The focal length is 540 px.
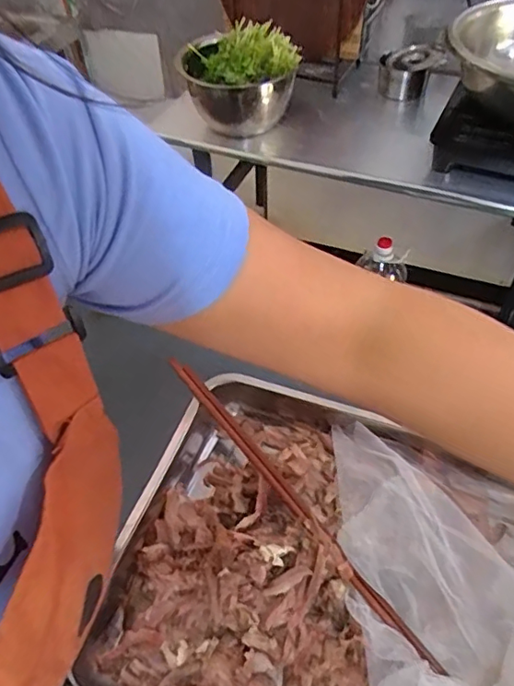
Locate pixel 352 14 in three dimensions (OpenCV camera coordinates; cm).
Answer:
(21.3, -73.3, 121.2)

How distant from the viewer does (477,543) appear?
489mm

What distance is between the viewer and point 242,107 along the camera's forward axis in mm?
1162

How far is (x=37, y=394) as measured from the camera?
241mm

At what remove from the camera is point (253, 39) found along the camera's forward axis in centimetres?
119.5

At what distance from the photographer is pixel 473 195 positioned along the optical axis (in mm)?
1034

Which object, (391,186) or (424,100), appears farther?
(424,100)

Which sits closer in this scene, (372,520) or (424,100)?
(372,520)

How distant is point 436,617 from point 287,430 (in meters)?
0.238

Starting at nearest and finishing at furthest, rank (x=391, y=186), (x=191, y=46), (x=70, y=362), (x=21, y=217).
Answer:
(x=21, y=217)
(x=70, y=362)
(x=391, y=186)
(x=191, y=46)

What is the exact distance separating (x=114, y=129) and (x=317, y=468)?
421 mm

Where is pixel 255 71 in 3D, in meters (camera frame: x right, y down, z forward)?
(-0.003, -0.571, 1.144)

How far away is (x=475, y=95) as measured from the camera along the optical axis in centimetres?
109.0

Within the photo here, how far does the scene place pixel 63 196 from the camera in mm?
215

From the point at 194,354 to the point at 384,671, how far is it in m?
0.460

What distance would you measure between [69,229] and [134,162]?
0.135ft

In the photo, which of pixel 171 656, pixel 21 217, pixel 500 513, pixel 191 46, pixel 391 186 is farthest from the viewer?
pixel 191 46

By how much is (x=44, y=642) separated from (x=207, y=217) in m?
0.211

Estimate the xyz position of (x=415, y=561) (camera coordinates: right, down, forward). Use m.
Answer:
(0.139, 0.192, 0.476)

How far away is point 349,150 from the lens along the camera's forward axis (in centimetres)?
130.2

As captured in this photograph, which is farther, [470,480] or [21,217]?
[470,480]

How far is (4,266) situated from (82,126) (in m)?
0.065

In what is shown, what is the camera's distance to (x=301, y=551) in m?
0.496
